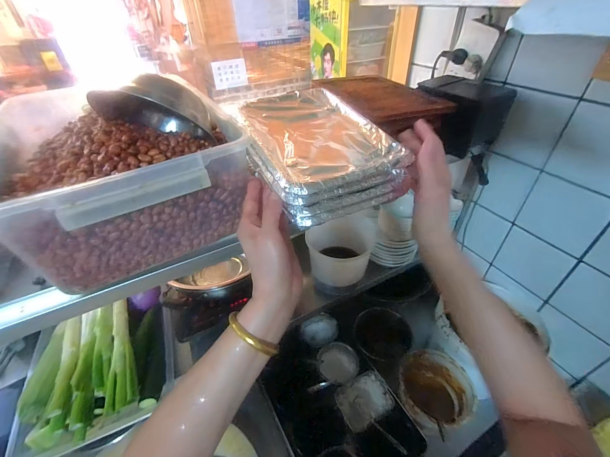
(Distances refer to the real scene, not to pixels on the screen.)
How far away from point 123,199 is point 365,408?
76.4 centimetres

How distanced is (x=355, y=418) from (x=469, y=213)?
627 millimetres

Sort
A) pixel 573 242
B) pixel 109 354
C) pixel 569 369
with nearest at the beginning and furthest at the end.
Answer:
1. pixel 109 354
2. pixel 573 242
3. pixel 569 369

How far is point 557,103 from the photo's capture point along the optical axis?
57.6 cm

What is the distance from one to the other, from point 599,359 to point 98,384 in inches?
41.99

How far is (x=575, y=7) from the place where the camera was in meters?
0.261

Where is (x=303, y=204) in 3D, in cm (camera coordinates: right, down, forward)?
(-0.2, -2.7, 32.0)

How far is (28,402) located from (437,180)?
729 mm

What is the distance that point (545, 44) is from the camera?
1.848 feet

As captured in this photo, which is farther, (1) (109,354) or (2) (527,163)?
(2) (527,163)

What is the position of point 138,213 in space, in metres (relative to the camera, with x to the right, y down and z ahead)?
(-0.187, -0.017, 0.321)

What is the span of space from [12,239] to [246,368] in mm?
262

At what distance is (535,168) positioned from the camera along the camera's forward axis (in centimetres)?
65.1

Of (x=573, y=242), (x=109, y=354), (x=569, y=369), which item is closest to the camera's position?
(x=109, y=354)

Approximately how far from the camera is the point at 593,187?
57.7cm

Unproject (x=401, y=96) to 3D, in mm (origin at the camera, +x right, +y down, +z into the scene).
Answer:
(194, -264, 575)

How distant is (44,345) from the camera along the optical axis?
22.84 inches

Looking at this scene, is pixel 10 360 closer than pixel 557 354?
Yes

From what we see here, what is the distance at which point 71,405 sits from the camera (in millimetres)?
472

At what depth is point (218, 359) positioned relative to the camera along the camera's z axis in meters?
0.295

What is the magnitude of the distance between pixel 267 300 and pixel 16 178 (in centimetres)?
32.6

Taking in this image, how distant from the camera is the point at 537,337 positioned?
741 millimetres

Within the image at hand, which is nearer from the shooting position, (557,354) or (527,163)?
(527,163)
